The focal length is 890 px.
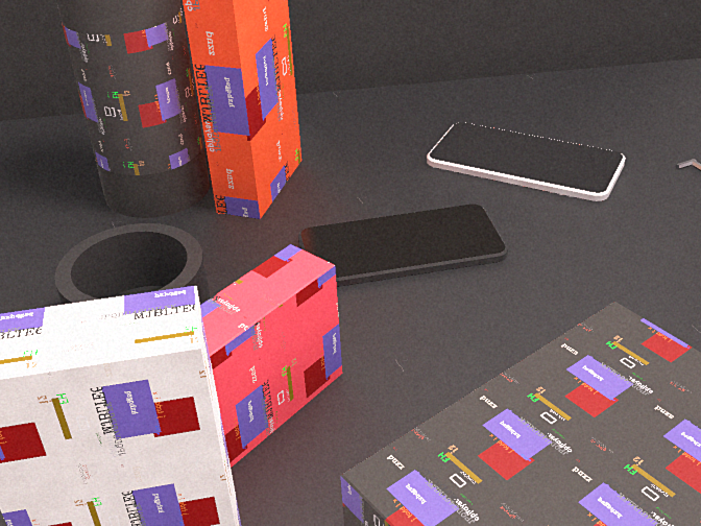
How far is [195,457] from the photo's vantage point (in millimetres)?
364

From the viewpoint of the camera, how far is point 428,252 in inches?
25.87

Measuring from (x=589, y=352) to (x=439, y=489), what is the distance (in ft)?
0.420

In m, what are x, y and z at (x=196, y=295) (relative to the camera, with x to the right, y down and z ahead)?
(-0.061, 0.013, 0.357)

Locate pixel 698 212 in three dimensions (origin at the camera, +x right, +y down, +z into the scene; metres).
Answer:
(0.274, -0.040, 0.698)

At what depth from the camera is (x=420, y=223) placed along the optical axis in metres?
0.687

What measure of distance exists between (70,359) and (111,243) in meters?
0.305

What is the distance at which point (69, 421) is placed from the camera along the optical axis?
1.117 feet

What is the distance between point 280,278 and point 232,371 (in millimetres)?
62

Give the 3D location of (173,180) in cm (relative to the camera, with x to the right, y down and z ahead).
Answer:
(-14.1, -6.6, 71.4)

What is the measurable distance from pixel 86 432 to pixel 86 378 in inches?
1.10

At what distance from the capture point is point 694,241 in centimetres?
66.7

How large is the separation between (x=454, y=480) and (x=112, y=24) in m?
0.404

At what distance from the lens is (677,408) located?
45.3cm

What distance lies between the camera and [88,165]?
800 millimetres

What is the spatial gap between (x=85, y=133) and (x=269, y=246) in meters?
0.274

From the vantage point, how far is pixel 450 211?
0.700 m

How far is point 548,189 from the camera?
0.728m
